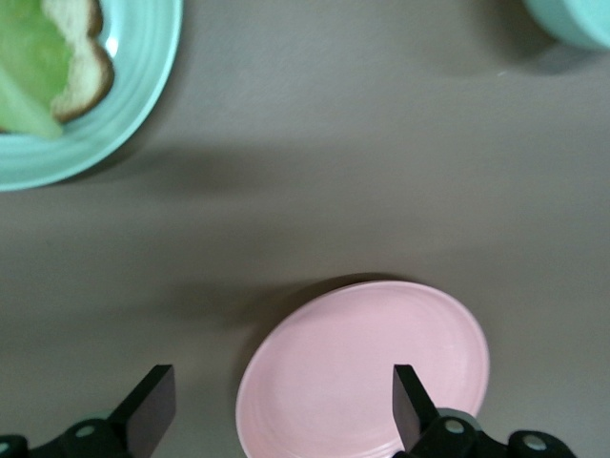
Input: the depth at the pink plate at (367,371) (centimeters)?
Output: 29.7
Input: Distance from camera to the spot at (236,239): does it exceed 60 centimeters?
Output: no
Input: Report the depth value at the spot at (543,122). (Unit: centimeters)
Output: 26.6
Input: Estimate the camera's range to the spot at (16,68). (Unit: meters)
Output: 0.168
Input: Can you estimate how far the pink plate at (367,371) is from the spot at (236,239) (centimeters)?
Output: 15.3
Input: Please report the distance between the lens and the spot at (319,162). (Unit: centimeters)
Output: 24.1
